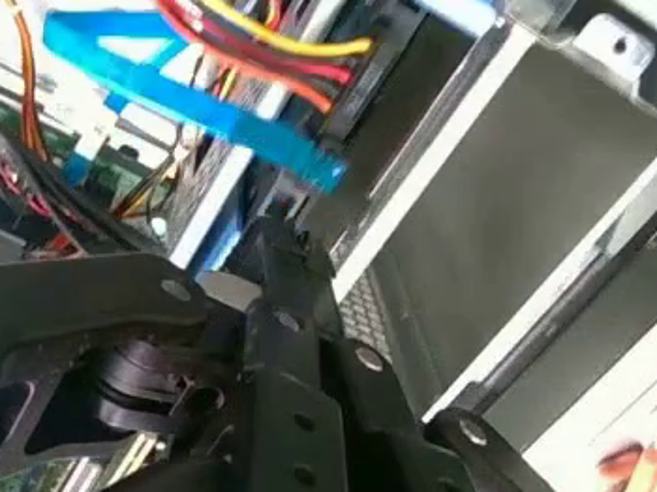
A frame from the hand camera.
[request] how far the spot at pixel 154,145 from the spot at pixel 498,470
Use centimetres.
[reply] Approx. 24.8 centimetres
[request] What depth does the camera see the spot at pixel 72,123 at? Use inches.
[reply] Approx. 10.4 inches
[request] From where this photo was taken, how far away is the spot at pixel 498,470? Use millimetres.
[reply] Approx. 113 millimetres
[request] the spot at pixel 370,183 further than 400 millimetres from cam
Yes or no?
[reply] No
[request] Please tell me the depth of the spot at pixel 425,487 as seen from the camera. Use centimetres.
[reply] Approx. 9.2 centimetres
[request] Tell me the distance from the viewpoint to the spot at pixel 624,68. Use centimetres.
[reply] Approx. 17.3 centimetres
